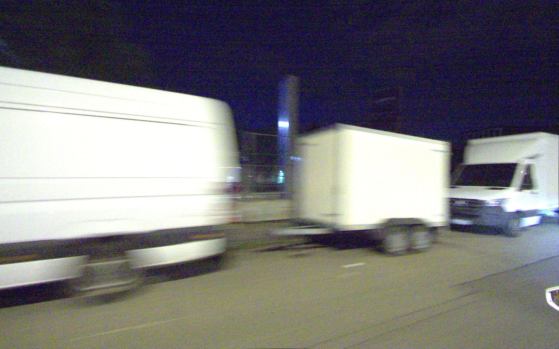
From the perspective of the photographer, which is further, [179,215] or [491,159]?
[491,159]

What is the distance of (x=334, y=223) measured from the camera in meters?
5.39

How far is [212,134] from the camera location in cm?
411

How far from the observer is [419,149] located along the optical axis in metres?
6.37

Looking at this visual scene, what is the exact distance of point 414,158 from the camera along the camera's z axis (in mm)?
6270

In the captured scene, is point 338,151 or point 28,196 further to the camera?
point 338,151

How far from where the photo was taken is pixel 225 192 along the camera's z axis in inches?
161

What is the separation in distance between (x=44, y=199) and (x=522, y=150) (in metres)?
11.3

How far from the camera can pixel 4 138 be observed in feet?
9.74

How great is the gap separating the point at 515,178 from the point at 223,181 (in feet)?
28.3

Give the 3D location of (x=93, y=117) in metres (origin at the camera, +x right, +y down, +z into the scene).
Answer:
(-2.21, -0.67, 3.36)

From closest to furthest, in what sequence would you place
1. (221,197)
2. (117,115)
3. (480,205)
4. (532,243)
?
(117,115) → (221,197) → (532,243) → (480,205)

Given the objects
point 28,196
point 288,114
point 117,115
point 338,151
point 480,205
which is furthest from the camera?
point 288,114

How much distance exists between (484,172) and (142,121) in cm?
1077

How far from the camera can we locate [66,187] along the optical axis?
3.15m

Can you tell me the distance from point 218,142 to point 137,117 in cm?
108

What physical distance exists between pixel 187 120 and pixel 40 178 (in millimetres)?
1748

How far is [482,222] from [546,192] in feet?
10.1

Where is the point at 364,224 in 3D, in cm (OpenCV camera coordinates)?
(160, 88, 554)

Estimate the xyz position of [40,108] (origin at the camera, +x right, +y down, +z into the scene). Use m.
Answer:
(-2.62, -0.71, 3.11)

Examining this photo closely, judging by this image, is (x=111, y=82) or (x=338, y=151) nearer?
(x=111, y=82)

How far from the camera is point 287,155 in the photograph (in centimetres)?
1154

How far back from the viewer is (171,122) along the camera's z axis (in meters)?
3.82
